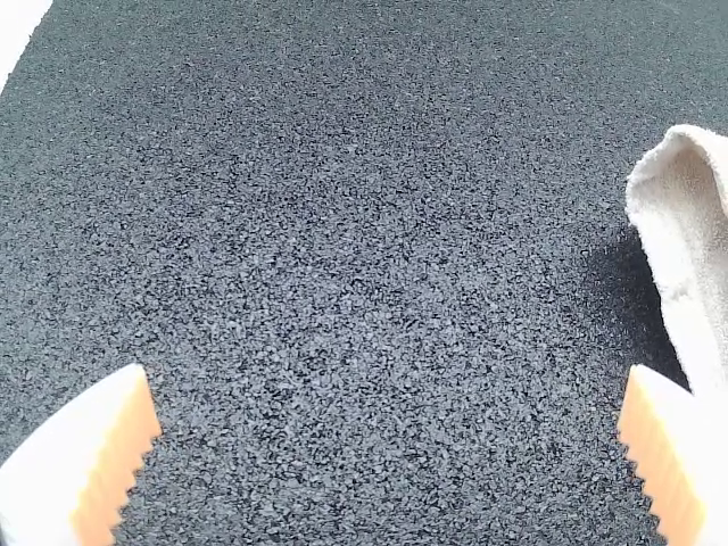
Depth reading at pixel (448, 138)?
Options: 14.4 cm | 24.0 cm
24.0 cm

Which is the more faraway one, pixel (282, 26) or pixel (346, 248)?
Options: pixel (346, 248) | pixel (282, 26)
pixel (282, 26)

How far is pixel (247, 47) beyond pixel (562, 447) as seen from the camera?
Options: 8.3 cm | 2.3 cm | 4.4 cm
8.3 cm

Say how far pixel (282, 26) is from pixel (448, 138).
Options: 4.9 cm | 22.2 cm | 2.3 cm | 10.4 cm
10.4 cm

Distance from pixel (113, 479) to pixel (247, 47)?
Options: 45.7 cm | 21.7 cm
21.7 cm

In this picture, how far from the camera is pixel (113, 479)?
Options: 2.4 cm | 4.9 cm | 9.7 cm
9.7 cm

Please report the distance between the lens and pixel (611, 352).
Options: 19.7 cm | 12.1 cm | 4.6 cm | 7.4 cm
19.7 cm

